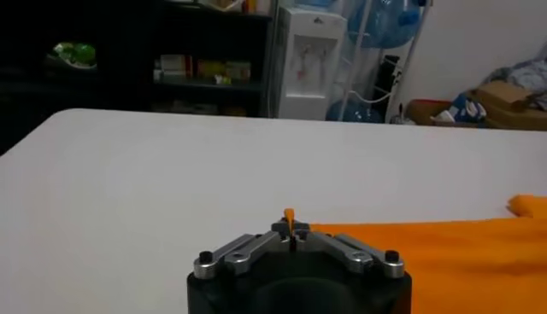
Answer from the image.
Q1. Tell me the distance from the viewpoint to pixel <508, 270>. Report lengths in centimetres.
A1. 26.7 centimeters

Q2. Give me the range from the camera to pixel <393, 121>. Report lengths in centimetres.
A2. 202.9 centimeters

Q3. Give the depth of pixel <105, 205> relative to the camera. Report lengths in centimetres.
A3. 28.7 centimeters

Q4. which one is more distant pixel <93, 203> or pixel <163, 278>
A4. pixel <93, 203>

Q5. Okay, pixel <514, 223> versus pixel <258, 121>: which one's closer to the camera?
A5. pixel <514, 223>

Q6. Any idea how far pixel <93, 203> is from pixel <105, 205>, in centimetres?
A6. 1.3 centimeters

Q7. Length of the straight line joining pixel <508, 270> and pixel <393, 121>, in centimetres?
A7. 191.0 centimeters

